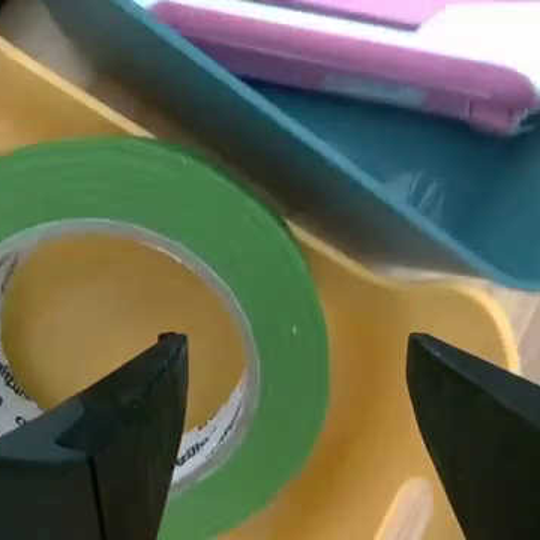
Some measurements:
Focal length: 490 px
Prompt: If you kept only the pixel columns with index above width / 2, would the pink stapler seen at column 482, row 62 still be visible?
1: no
2: yes
Response: 2

Prompt: Suppose the planner mirrors the frame horizontally. Which side, right or left, holds the pink stapler seen at column 482, row 62?
1: left
2: right
Response: 1

Prompt: Reading the picture downward from its upper edge, which comes last, the green tape roll seen at column 114, row 186 or the pink stapler seen at column 482, row 62?
1: the green tape roll
2: the pink stapler
Response: 1

Prompt: Which side of the photo is the green tape roll seen at column 114, row 186 not on, left or right?
1: left
2: right
Response: 2

Prompt: To grab the green tape roll seen at column 114, row 186, should the gripper head right or left in the camera's view?
1: right
2: left
Response: 2

